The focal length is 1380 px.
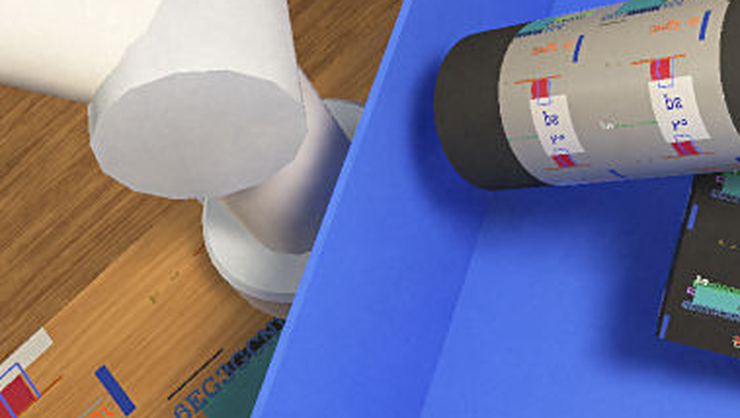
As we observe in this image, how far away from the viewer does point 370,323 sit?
67.4 centimetres

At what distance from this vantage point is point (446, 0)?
703 mm

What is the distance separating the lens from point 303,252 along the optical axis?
0.78 metres

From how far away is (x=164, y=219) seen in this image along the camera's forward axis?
2.870ft

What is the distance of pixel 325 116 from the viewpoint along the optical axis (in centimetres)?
73.8

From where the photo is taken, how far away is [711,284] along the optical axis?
0.63 m

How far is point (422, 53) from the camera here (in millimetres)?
687

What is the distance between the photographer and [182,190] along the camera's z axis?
0.68 m
